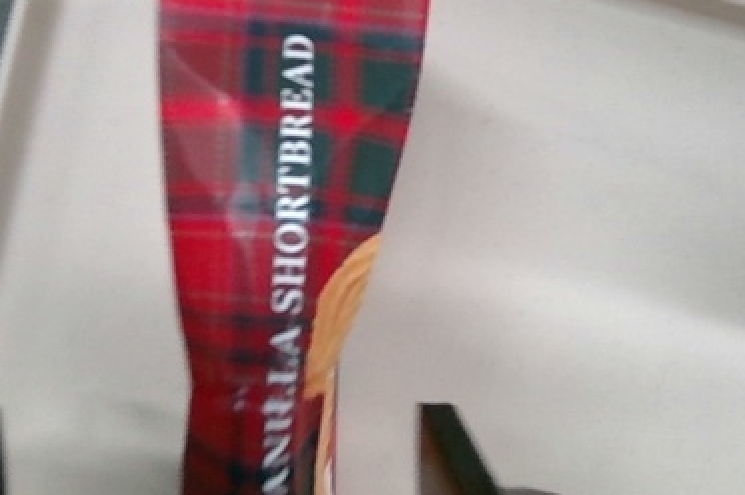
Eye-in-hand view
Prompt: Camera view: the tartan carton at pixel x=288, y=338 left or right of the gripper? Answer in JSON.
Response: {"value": "right"}

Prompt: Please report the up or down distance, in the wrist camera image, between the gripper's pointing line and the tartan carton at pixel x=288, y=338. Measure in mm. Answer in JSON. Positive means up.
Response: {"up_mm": 38}

